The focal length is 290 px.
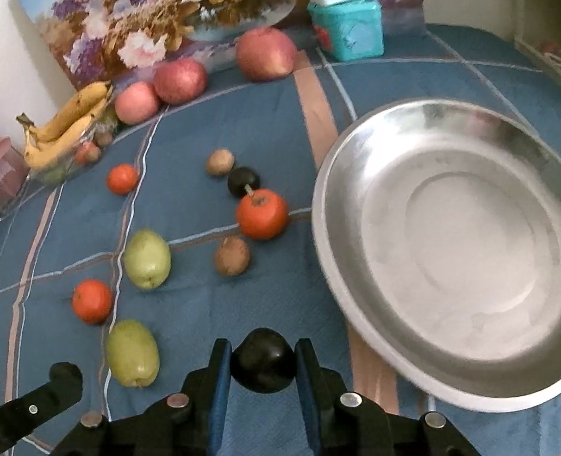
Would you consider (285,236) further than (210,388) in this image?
Yes

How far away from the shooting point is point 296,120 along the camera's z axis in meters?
0.260

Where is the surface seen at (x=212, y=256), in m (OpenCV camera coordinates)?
(-0.051, 0.021, 0.208)

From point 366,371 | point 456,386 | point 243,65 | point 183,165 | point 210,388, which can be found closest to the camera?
point 210,388

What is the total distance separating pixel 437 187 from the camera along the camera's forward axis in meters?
0.192

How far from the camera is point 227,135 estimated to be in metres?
0.280

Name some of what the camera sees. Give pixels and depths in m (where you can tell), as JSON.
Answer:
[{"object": "teal box", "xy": [346, 30]}, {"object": "persimmon", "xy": [262, 215], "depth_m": 0.185}, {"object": "steel plate", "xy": [465, 252], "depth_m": 0.161}, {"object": "flower painting", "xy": [149, 6]}]

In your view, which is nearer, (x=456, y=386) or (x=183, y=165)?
(x=456, y=386)

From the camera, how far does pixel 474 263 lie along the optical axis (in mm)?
155

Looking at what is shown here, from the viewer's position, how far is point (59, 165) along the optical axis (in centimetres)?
34.3

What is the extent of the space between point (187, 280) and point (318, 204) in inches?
4.38

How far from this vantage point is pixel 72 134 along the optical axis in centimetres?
32.4

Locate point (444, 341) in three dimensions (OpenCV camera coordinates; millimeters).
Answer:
(97, 61, 136)

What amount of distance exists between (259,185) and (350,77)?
18.0 centimetres

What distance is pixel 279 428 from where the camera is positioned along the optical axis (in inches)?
5.21

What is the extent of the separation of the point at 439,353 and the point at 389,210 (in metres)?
0.101

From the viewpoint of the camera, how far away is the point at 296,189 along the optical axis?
22.0cm

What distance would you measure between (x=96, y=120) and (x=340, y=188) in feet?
1.209
